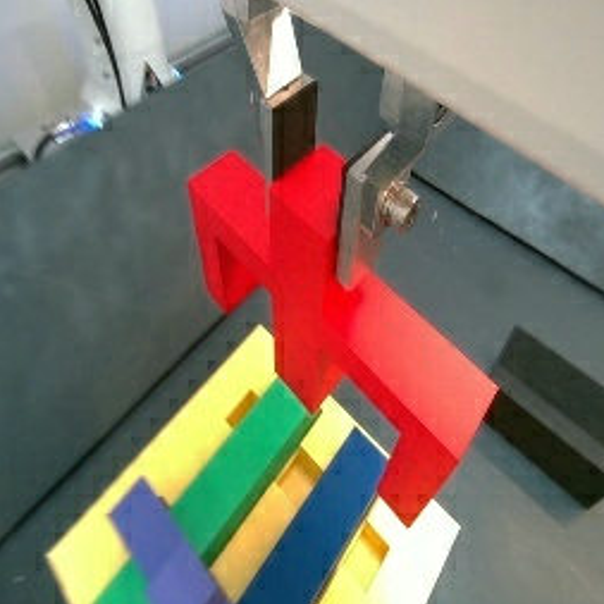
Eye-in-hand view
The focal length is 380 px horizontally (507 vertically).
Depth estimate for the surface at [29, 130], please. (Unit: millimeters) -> 659 millimeters
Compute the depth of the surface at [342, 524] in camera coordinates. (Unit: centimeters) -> 27.3 centimeters
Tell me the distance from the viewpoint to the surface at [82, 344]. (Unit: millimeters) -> 374 millimeters
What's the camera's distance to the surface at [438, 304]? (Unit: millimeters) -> 486 millimeters
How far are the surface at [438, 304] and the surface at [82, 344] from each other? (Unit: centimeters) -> 41.6 centimeters
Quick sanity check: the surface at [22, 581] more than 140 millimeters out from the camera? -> yes
